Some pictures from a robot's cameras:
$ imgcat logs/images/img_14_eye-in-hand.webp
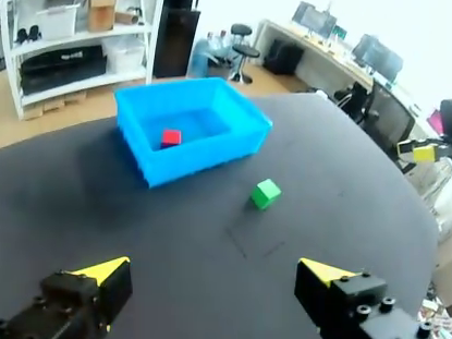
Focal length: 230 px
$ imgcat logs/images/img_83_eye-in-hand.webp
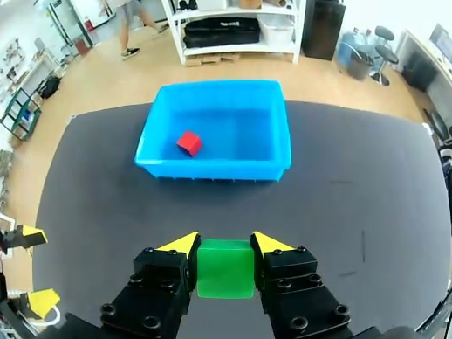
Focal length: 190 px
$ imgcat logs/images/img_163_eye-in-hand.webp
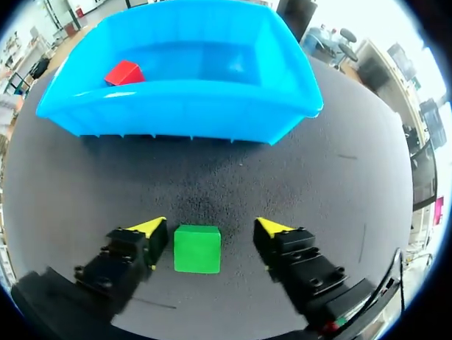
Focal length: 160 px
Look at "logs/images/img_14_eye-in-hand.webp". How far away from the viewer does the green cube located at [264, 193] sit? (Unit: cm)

Roughly 33.5 centimeters

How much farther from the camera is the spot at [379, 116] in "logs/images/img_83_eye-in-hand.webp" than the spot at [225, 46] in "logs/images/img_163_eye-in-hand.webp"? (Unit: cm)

16.4 centimeters

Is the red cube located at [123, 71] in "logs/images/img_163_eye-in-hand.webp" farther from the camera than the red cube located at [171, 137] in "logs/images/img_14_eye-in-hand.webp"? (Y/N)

N

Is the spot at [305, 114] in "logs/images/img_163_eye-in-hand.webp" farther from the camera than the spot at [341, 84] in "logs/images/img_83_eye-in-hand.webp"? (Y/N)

N

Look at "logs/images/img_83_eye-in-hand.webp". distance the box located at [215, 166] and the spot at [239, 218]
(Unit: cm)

Roughly 9.3 centimeters

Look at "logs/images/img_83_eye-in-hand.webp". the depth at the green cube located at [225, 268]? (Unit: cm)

Roughly 9.5 centimeters

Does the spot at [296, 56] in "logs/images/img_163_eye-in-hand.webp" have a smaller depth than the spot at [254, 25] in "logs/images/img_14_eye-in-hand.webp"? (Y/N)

Y

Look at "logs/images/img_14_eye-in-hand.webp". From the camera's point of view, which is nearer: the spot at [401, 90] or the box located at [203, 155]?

The box located at [203, 155]

